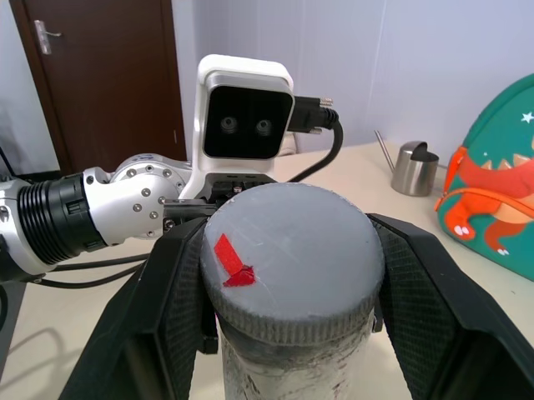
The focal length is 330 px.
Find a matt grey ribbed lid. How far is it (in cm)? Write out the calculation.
Location: (310, 246)
Opposite edges: (202, 264), (383, 264)
Size in pixels = 383 - 202 = 181 px
Actual size ≈ 4.5 cm
Distance = focal length * actual size / size in pixels = 330 * 4.5 / 181 = 8.2 cm
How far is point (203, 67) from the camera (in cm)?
14.6
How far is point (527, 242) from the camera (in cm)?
40.4
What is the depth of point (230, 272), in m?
0.077
